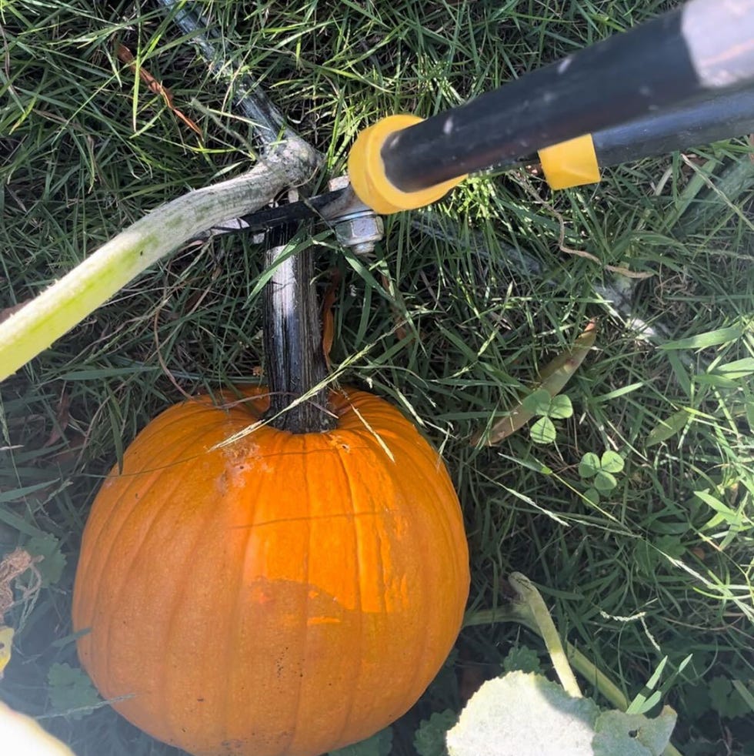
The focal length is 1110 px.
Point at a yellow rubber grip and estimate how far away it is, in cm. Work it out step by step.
Location: (376, 176)
Opposite edges: (361, 133), (413, 209)
Size in the image = √((413 - 361)² + (209 - 133)²) = 92 px
Real size ≈ 3.3 cm
Distance from the camera = focal length · real size / size in the image = 1110 · 3.3 / 92 = 39.8 cm
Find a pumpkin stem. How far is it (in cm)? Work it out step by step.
Location: (294, 345)
Opposite edges: (285, 246), (301, 433)
Size in the image = √((301 - 285)² + (433 - 246)²) = 188 px
Real size ≈ 8.3 cm
Distance from the camera = focal length · real size / size in the image = 1110 · 8.3 / 188 = 49.0 cm
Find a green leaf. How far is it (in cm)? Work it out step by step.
Location: (706, 339)
Opposite edges: (659, 348), (743, 331)
Size in the image = √((743 - 659)² + (348 - 331)²) = 86 px
Real size ≈ 4.1 cm
Distance from the camera = focal length · real size / size in the image = 1110 · 4.1 / 86 = 52.9 cm
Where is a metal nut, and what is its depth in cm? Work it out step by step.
Location: (360, 230)
Opposite edges: (335, 234), (384, 226)
Size in the image = √((384 - 335)² + (234 - 226)²) = 50 px
Real size ≈ 2.2 cm
Distance from the camera = focal length · real size / size in the image = 1110 · 2.2 / 50 = 48.8 cm
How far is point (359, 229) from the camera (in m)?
0.49
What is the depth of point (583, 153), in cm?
39.9
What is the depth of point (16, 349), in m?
0.38
